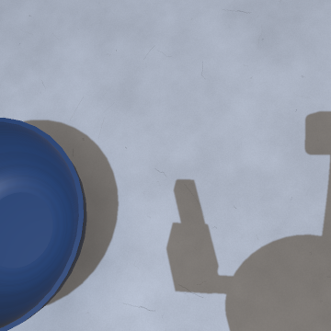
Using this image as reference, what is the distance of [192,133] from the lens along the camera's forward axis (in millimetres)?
312

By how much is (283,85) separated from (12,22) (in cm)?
23.1

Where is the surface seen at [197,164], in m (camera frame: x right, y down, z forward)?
(0.023, -0.001, 0.305)

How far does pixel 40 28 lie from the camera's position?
1.194ft

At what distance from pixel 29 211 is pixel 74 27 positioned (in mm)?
152

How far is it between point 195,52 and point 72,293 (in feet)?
0.643

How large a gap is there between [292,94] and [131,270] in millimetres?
168

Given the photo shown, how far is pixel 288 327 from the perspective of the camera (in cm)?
26.5

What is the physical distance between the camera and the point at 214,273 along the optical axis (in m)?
0.284

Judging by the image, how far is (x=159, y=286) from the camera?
290 mm

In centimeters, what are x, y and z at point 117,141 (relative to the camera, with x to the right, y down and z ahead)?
(-3.5, -1.7, 32.3)

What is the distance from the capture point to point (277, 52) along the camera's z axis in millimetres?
313

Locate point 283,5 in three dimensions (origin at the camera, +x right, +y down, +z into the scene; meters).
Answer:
(0.090, -0.122, 0.321)

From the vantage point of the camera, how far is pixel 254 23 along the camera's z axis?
0.323 metres

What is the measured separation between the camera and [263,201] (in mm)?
288

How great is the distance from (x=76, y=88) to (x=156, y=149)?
83mm

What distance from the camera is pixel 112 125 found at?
12.89 inches
